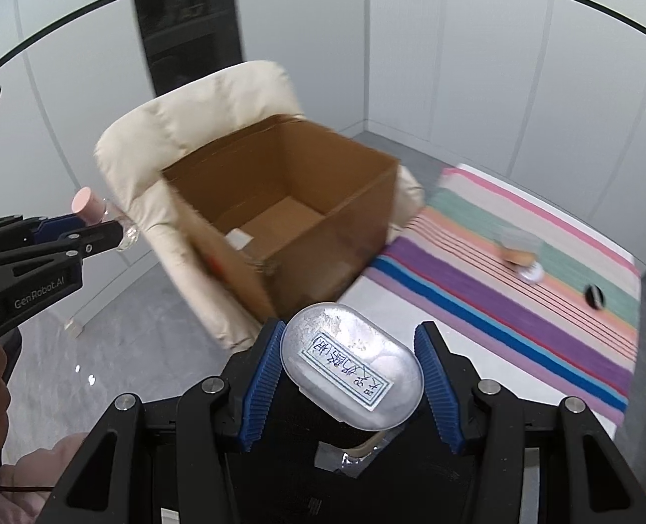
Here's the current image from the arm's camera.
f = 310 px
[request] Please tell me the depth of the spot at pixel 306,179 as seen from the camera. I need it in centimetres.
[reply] 63.1
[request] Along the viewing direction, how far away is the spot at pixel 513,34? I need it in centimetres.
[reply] 78.5
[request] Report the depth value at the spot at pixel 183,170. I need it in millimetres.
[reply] 485
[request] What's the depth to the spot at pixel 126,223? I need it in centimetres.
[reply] 19.2
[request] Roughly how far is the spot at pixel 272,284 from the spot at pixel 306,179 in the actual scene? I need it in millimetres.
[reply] 341
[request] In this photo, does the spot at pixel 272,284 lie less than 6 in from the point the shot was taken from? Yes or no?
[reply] No.
